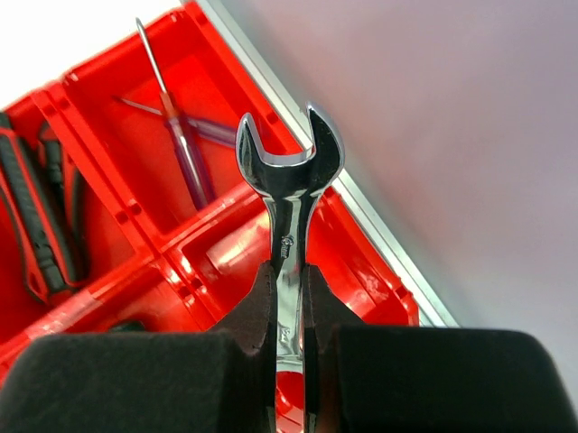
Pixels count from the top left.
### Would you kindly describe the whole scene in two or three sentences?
A dark gripper holds a shiny silver wrench upright above some red compartments. The compartments contain a few hand tools, including one with a thin metal shaft and a purplish handle. A pale grey surface fills the upper right, and the upper left corner is white.

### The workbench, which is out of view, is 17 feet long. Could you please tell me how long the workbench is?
17 feet

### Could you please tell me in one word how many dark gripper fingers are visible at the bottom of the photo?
Two

### At what distance from the camera does the silver wrench at <289, 175> appear? Use cm.
approx. 11.3cm

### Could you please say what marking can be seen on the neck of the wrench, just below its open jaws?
There is a small dark engraved or stamped marking on the metal.

